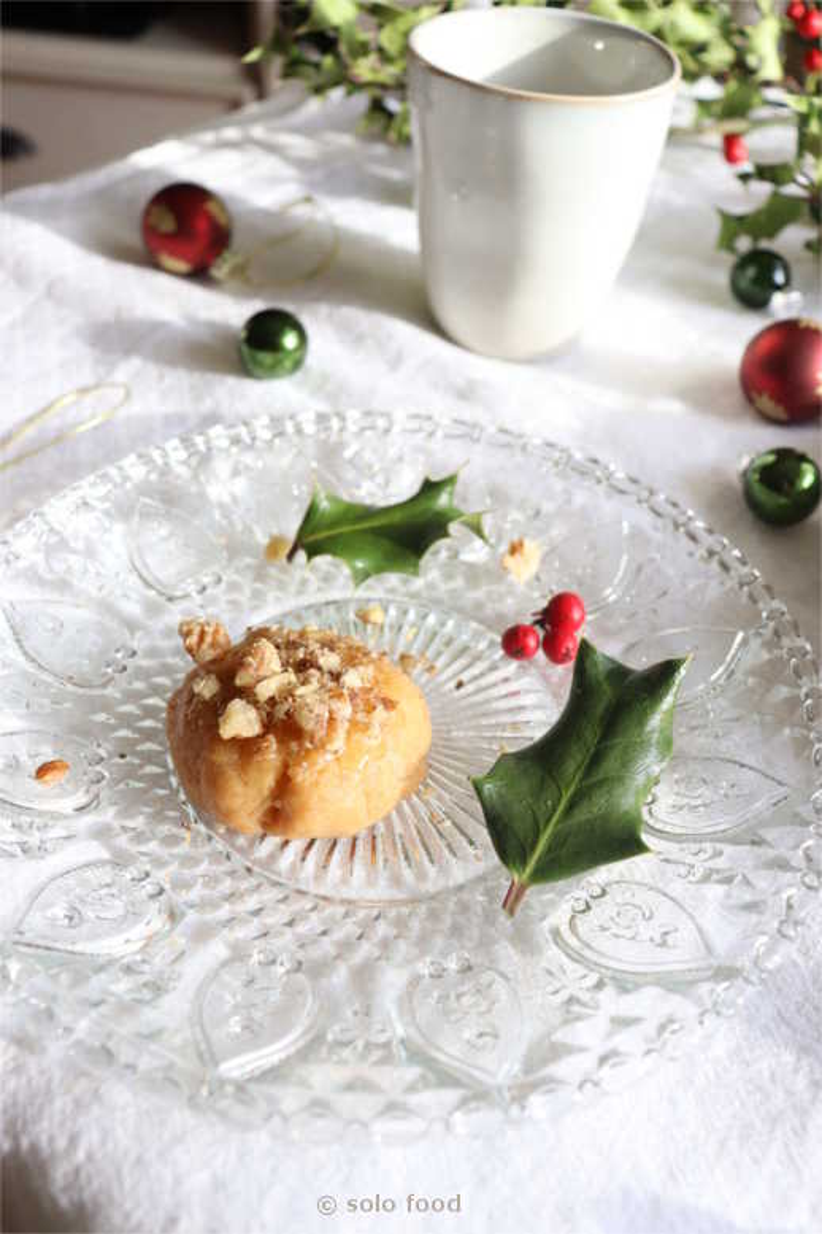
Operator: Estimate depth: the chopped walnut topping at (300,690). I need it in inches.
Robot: Close to 17.9 in.
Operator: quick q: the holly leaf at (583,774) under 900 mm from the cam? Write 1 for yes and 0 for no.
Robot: 1
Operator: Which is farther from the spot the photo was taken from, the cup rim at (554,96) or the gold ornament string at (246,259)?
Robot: Farther: the gold ornament string
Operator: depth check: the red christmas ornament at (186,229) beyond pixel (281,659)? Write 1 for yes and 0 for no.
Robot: 1
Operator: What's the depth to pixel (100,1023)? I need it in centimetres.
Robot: The depth is 39.1 cm.
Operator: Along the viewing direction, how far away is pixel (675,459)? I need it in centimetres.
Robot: Maybe 58.5 cm.
